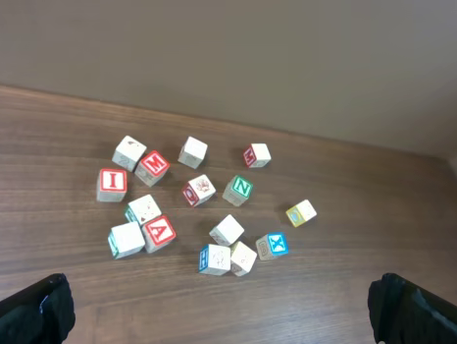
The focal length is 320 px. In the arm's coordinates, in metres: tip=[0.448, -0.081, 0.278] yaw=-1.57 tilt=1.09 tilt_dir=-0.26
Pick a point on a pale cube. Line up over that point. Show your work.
Pale cube: pixel (126, 240)
Spot straight below the gripper: below the picture
Error right in the picture ≈ 0.005 m
Error up in the picture ≈ 0.111 m
Picture right, in the arm's axes = (cos(yaw), sin(yaw)) = (cos(-1.57), sin(-1.57)) = (0.001, -1.000)
Picture up, in the arm's axes = (-sin(yaw), cos(yaw)) = (1.000, 0.001)
Move = error right × picture right + error up × picture up = 0.005 × (0.001, -1.000) + 0.111 × (1.000, 0.001) = (0.111, -0.005) m
Target = tip + move = (0.448, -0.081) + (0.111, -0.005) = (0.559, -0.086) m
Length of the move = √(0.111² + (-0.005)²) = 0.111 m
Lined up before the move (within 0.02 m)? 0.111 ≥ 0.02, so no
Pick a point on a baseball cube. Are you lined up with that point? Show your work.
Baseball cube: pixel (130, 148)
Spot straight below the gripper: below the picture
Error right in the picture ≈ -0.010 m
Error up in the picture ≈ 0.233 m
Picture right, in the arm's axes = (cos(yaw), sin(yaw)) = (cos(-1.57), sin(-1.57)) = (0.001, -1.000)
Picture up, in the arm's axes = (-sin(yaw), cos(yaw)) = (1.000, 0.001)
Move = error right × picture right + error up × picture up = -0.010 × (0.001, -1.000) + 0.233 × (1.000, 0.001) = (0.233, 0.010) m
Target = tip + move = (0.448, -0.081) + (0.233, 0.010) = (0.681, -0.071) m
Length of the move = √(0.233² + 0.010²) = 0.233 m
Lined up (within 0.02 m)? 0.233 ≥ 0.02, so no
